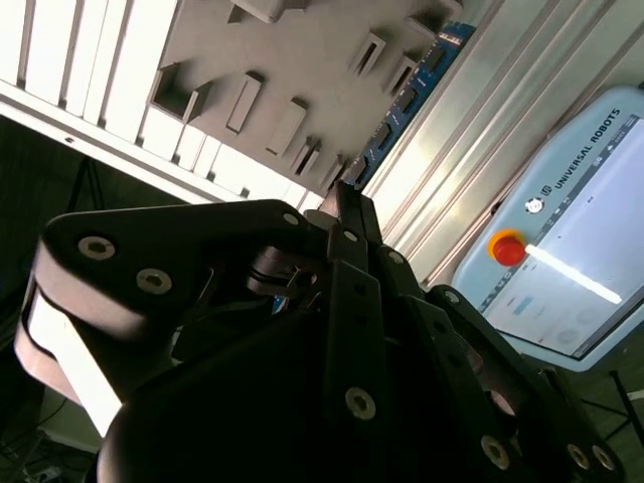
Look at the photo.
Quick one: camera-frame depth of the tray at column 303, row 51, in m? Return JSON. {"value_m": 0.351}
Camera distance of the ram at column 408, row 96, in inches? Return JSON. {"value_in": 6.6}
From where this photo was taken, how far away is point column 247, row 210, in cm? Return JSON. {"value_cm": 10.7}
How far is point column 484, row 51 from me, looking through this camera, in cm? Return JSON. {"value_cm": 34.9}
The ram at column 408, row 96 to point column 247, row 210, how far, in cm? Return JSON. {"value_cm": 9.7}
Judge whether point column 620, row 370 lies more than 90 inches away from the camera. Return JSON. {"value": false}
